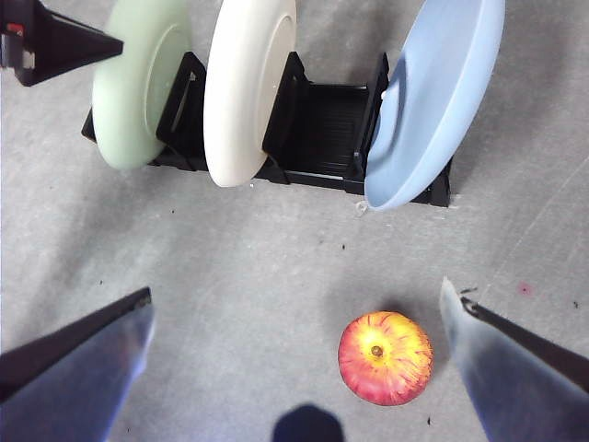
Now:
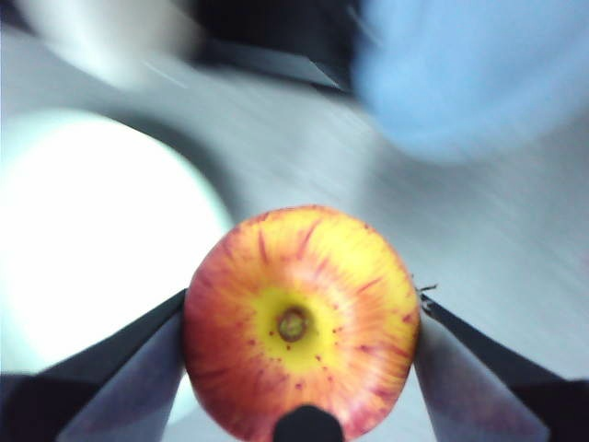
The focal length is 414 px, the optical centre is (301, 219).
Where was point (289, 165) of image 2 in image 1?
[319, 231]
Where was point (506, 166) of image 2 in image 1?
[454, 224]
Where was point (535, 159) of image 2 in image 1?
[472, 219]
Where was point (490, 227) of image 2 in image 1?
[447, 263]
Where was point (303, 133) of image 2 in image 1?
[327, 211]
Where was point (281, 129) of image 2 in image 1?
[313, 210]
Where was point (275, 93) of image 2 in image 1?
[310, 189]
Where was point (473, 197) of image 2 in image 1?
[435, 244]
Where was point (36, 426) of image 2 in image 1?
on the gripper
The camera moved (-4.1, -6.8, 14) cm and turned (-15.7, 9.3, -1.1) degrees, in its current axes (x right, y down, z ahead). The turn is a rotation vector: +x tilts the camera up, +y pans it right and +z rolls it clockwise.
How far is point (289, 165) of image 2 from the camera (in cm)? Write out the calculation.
Same point in image 1: (319, 231)
Lens distortion: small
Corrected for the turn = (319, 231) rotated by (15.7, -9.3, 1.1) degrees = (252, 115)
Parallax in y = 115 - 165 = -50 px
Pixels from centre = 115 - 219 = -104 px
Depth = (focal length × move down - pixels from centre × move ahead) / parallax = (414 × (-6.8) - (-104) × 14) / (-50) = (-2815.2 - (-1456)) / (-50) = -1359.2 / (-50) = 27.2 cm
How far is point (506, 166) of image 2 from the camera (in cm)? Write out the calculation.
Same point in image 1: (454, 224)
Lens distortion: small
Corrected for the turn = (454, 224) rotated by (15.7, -9.3, 1.1) degrees = (386, 113)
Parallax in x = 386 - 506 = -120 px
Pixels from centre = 386 - 301 = 85 px
Depth = (focal length × move right - pixels from centre × move ahead) / parallax = (414 × (-4.1) - 85 × 14) / (-120) = (-1697.4 - 1190) / (-120) = -2887.4 / (-120) = 24.1 cm
